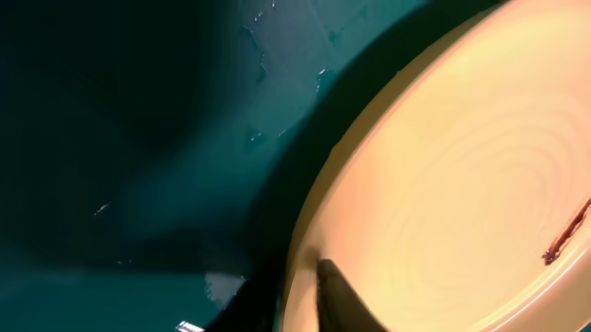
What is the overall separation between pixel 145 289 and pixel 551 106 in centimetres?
14.7

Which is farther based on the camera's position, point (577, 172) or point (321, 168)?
point (577, 172)

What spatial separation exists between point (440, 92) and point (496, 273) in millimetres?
111

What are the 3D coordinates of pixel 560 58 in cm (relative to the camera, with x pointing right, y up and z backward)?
(8.5, 3.5, -9.6)

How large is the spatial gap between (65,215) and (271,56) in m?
0.06

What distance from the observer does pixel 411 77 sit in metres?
0.08

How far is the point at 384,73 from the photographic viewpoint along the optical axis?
0.08 metres

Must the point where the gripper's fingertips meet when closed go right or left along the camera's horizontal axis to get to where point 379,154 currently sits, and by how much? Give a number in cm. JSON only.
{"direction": "right", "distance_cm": 2.5}

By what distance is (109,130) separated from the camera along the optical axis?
6.5 centimetres

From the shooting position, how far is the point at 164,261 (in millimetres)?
83

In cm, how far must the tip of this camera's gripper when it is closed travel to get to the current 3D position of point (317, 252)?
1.1

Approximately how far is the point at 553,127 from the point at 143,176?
0.459 feet

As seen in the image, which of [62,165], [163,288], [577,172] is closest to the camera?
[62,165]

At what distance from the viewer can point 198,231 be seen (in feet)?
0.27

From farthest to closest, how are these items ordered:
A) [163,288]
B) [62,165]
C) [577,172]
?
1. [577,172]
2. [163,288]
3. [62,165]

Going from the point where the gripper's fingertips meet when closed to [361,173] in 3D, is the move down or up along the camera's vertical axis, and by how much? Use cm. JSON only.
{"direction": "up", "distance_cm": 3.2}

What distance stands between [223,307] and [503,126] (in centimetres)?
11.2

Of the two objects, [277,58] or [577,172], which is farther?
[577,172]

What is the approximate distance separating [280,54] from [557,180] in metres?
0.14

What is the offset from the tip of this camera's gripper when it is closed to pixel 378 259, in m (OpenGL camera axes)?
(0.030, 0.001, -0.011)

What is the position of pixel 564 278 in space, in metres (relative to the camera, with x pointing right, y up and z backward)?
(0.153, -0.064, -0.170)

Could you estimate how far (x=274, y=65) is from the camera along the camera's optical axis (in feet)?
0.23

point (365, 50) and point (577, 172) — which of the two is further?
point (577, 172)

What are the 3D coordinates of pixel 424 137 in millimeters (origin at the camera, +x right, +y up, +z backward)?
(38, 9, -91)

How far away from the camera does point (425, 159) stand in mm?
95

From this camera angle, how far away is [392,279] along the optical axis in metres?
0.12

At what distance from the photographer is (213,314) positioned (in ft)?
0.32
